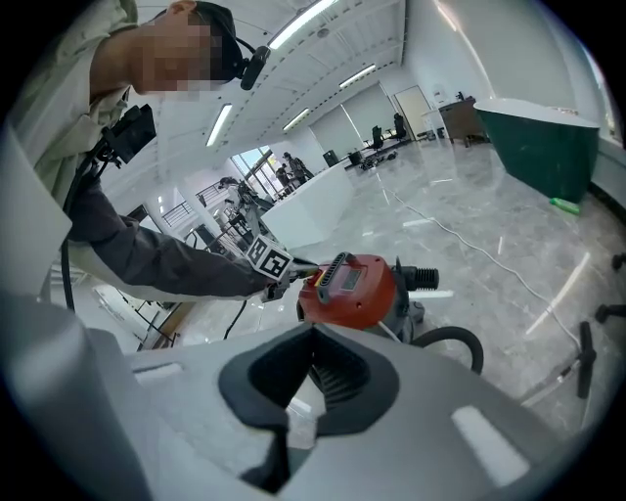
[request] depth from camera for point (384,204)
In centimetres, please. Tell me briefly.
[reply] I'd estimate 147 cm.
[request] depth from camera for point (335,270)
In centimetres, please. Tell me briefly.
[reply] I'd estimate 34 cm.
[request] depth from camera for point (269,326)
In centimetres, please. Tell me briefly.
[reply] I'd estimate 101 cm.
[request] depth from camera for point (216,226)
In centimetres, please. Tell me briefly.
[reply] I'd estimate 329 cm.
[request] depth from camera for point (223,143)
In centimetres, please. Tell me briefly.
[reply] I'd estimate 288 cm.
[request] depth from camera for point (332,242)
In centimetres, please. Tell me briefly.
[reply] I'd estimate 147 cm.
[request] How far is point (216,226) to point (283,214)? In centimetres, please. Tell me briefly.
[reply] approx 272 cm
